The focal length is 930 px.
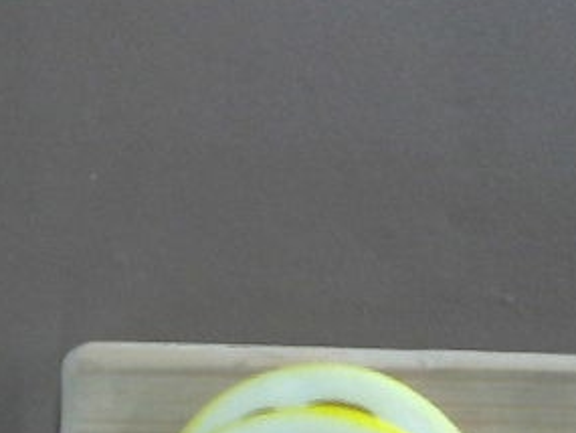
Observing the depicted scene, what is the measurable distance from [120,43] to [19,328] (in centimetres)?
6.2

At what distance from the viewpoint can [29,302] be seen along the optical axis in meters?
0.19

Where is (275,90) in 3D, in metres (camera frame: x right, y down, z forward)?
(-0.003, -0.026, 0.191)

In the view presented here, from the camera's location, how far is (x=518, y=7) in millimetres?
193

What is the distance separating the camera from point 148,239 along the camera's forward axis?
188 millimetres

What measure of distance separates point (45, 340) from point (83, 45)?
0.06m

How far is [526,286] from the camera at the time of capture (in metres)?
0.19

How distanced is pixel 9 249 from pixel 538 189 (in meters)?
0.11

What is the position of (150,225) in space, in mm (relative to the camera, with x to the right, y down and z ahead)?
(-28, 2, 189)

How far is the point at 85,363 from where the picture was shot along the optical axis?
17.5cm

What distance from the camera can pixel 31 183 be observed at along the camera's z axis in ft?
0.62

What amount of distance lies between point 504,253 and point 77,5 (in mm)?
101

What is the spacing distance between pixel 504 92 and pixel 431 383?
61mm

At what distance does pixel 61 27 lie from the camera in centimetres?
19.1

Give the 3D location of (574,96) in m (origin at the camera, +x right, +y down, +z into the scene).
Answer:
(0.058, -0.024, 0.192)

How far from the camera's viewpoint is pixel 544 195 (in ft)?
0.62

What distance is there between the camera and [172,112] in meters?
0.19

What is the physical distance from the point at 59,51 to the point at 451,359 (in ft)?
0.33
